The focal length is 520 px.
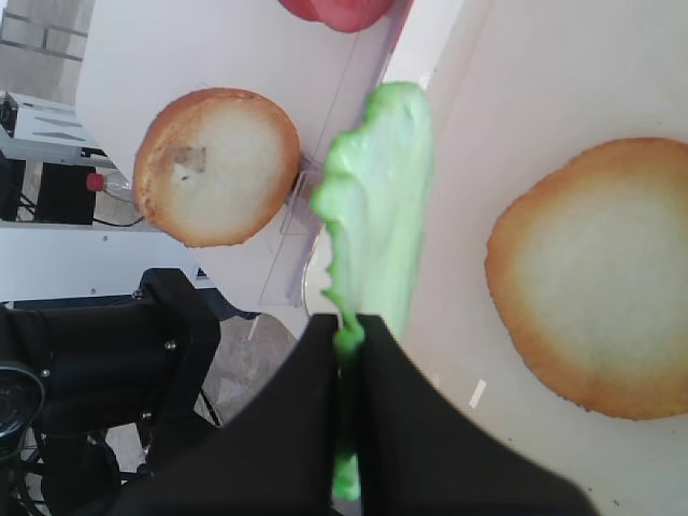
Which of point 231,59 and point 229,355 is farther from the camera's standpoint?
point 229,355

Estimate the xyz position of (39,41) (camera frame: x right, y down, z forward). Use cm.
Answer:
(-159.9, -104.0, 274.7)

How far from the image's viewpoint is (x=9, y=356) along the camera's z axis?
13.60 inches

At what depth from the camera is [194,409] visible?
461 mm

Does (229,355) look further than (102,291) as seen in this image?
Yes

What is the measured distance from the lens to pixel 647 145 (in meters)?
0.19

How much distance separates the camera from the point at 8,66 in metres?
2.71

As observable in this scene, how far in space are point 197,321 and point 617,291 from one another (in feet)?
1.06

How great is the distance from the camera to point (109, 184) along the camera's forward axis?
3.304 feet

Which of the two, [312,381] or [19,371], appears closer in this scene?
[312,381]

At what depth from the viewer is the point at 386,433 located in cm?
7.1

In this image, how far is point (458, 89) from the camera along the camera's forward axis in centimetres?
25.6

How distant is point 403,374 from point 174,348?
1.216 feet

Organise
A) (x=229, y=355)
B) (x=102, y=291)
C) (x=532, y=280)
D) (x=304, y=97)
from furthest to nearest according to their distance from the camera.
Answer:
(x=229, y=355) → (x=102, y=291) → (x=304, y=97) → (x=532, y=280)

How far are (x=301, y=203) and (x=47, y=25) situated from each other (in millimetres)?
3054

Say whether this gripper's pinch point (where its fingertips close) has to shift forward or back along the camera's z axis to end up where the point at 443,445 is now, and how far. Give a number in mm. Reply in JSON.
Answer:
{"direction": "back", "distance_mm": 55}

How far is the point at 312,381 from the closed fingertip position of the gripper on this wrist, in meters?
0.04

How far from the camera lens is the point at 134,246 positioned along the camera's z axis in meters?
0.97

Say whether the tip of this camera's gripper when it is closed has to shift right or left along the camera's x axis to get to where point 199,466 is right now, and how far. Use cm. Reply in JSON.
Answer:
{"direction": "left", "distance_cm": 1.7}

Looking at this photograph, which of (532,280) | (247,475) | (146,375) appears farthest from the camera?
(146,375)

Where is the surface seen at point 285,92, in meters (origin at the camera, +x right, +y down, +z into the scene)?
(-0.041, -0.099, 0.350)

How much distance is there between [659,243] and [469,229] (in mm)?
84

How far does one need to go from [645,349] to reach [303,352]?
0.459 ft

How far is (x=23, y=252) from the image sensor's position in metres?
0.86

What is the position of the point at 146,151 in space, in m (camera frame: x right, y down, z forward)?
(-0.100, -0.045, 0.264)

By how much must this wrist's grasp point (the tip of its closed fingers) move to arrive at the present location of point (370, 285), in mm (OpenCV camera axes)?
(6, -14, 7)

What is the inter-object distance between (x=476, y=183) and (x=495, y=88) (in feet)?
0.14
